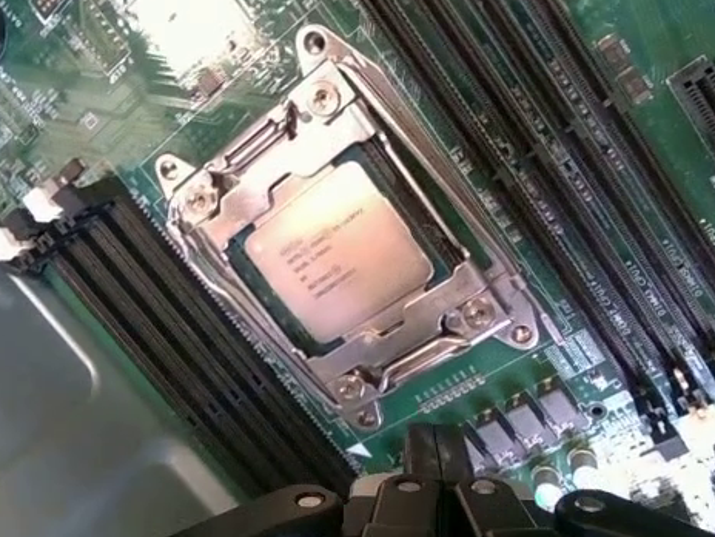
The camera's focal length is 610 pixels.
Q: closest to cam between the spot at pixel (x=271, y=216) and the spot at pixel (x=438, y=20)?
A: spot at pixel (x=438, y=20)
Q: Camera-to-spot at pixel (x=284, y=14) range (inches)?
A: 6
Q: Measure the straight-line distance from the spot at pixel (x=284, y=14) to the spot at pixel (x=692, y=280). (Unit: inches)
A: 5
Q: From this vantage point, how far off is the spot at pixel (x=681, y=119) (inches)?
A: 6
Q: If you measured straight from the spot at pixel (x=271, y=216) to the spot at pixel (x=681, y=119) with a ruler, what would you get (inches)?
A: 4
